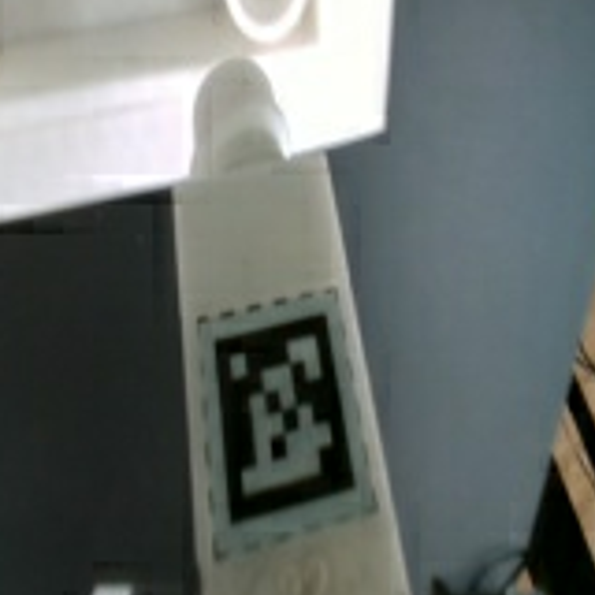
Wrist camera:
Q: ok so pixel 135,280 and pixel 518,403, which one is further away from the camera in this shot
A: Pixel 518,403.
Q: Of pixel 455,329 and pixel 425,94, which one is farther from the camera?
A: Looks like pixel 455,329.
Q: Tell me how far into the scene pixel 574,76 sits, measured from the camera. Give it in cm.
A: Close to 29.2 centimetres.
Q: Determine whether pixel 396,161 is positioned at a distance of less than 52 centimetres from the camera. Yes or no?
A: yes
